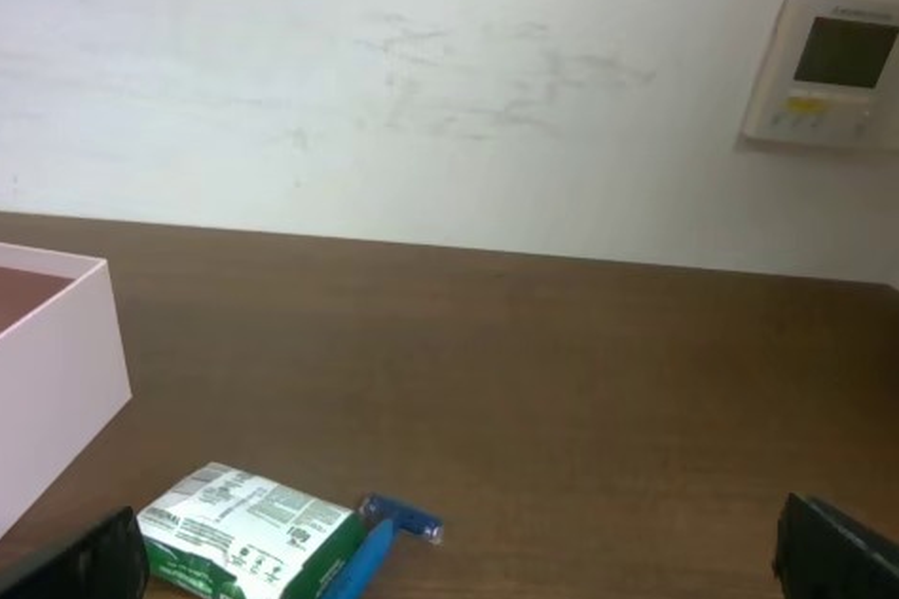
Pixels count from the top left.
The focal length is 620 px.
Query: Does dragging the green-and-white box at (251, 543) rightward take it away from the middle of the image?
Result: No.
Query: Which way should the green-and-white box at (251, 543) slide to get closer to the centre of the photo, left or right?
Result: Right.
